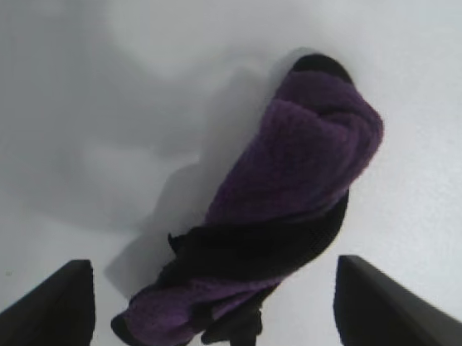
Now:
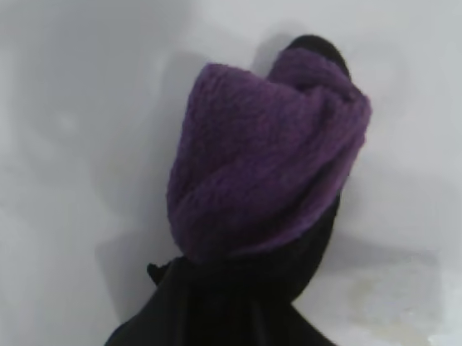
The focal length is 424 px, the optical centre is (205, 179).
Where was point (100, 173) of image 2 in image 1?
out of view
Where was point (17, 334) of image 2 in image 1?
out of view
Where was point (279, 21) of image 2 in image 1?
out of view
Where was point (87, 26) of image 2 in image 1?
out of view
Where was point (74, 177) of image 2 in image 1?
out of view
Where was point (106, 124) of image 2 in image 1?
out of view
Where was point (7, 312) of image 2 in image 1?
out of view
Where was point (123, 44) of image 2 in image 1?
out of view
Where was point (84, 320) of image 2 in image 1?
out of view
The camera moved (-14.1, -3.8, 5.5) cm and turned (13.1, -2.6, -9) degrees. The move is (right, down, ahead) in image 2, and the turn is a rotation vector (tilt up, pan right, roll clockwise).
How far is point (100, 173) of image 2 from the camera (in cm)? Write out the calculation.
Same point in image 1: out of view, so can't triangulate
Depth: about 15.0 cm
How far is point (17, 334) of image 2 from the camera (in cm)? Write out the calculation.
Same point in image 1: out of view, so can't triangulate
Depth: about 15.6 cm
